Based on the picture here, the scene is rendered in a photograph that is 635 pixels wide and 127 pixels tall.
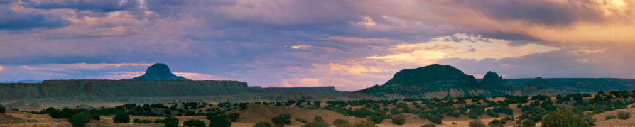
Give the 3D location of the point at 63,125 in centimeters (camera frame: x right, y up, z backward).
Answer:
(-1704, -415, -3041)

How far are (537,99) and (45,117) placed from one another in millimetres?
67285

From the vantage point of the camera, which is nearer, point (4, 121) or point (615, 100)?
point (4, 121)

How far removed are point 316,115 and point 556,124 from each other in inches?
1023

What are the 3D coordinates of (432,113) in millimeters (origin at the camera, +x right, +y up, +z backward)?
(14498, -6314, -57741)

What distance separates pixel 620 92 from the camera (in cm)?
7657

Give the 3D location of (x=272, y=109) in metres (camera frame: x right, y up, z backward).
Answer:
(-4.74, -4.78, -47.76)

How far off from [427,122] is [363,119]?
22.8ft

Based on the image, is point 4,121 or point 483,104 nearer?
point 4,121

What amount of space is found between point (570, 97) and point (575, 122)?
176 feet

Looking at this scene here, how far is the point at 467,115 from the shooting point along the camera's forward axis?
58564 millimetres

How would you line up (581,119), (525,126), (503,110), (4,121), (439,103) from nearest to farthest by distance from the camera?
(581,119), (4,121), (525,126), (503,110), (439,103)

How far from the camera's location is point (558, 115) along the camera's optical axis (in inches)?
939

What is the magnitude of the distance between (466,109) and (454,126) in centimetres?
2131

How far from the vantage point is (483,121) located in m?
51.9

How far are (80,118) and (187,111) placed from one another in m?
35.7

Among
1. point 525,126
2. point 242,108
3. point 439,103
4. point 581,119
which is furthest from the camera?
point 439,103

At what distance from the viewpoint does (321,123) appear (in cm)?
2785

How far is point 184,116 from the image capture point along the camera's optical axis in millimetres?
52190

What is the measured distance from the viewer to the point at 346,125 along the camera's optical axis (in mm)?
25537

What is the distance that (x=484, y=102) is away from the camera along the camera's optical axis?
73040mm

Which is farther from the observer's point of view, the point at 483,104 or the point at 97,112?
the point at 483,104

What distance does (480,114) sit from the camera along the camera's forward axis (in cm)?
5864
